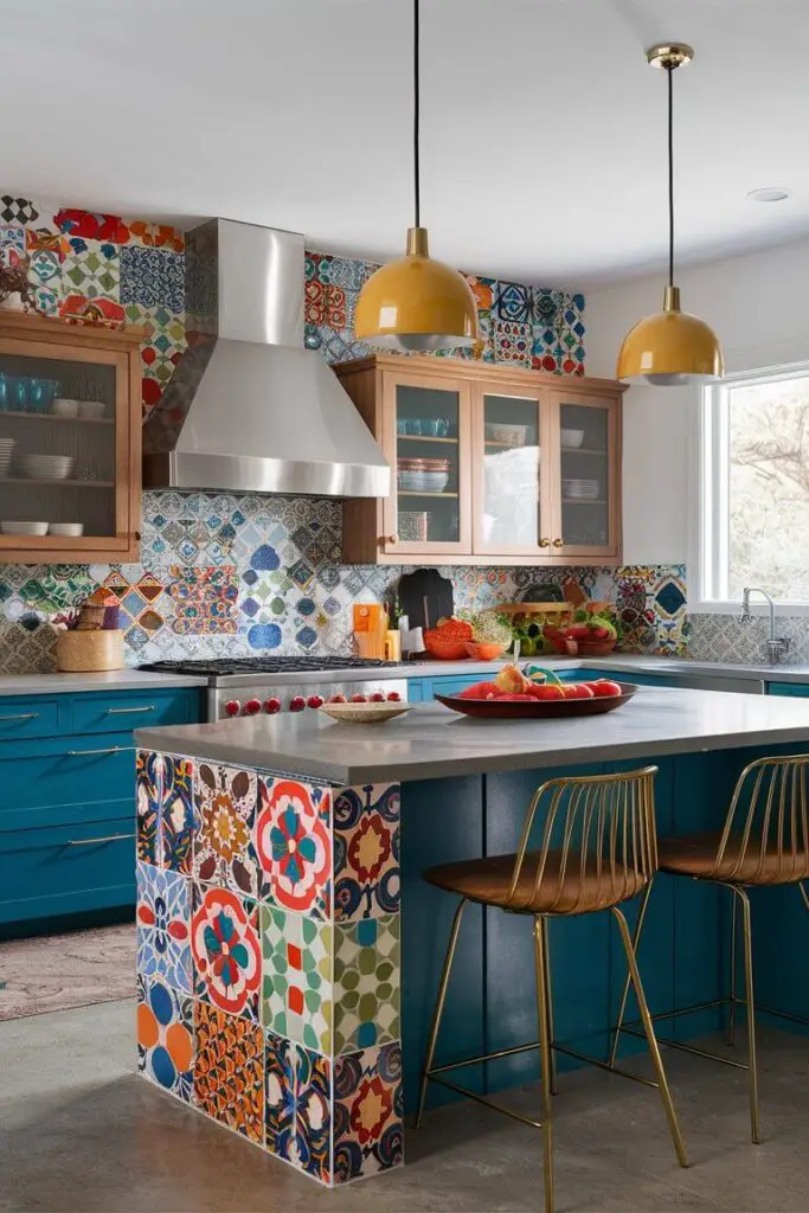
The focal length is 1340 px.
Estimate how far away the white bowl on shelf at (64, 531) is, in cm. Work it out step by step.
Opposite edges: (48, 530), (83, 530)
Real span ≈ 13.2 cm
Span in the image = 83 - 48 = 35 px
Depth = focal length · real span / span in the image = 1340 · 13.2 / 35 = 505.4 cm
